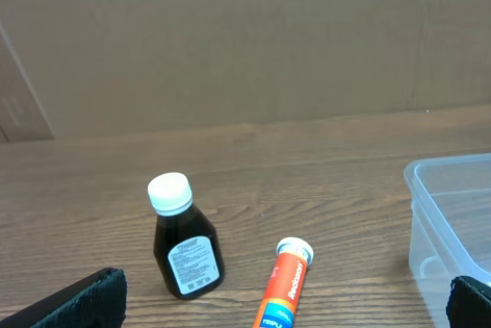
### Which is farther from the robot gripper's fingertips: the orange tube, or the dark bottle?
The dark bottle

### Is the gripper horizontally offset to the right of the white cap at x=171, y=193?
Yes

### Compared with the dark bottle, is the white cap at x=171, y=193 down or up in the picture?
Up

